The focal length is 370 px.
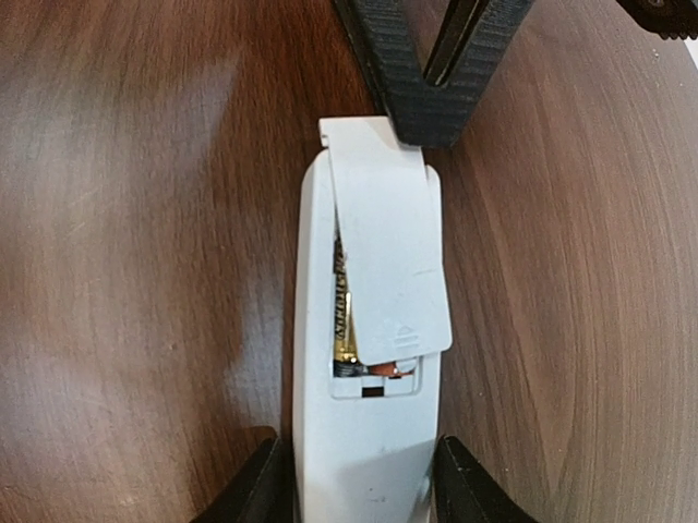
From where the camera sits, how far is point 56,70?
85 mm

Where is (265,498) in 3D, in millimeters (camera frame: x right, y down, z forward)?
(-20, 55, 71)

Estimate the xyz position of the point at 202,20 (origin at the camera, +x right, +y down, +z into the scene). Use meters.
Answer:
(-0.053, -0.084, 0.103)

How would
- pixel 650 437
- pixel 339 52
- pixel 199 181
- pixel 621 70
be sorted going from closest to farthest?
1. pixel 199 181
2. pixel 339 52
3. pixel 650 437
4. pixel 621 70

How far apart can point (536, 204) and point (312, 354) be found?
108 mm

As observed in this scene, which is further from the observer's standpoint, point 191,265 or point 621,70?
point 621,70

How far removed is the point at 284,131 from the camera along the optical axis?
10.7cm

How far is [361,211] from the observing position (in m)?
0.09

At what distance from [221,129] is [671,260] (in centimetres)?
25.2

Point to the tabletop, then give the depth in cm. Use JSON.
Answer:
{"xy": [131, 272], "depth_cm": 8.8}

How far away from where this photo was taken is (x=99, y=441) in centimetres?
7.8

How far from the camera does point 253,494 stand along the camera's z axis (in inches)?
2.56

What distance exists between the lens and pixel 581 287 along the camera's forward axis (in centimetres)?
13.9

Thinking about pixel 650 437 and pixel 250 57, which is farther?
pixel 650 437

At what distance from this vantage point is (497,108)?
13.7cm

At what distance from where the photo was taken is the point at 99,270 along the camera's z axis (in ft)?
0.28

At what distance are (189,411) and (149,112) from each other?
88 millimetres

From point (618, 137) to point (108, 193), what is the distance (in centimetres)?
24.2
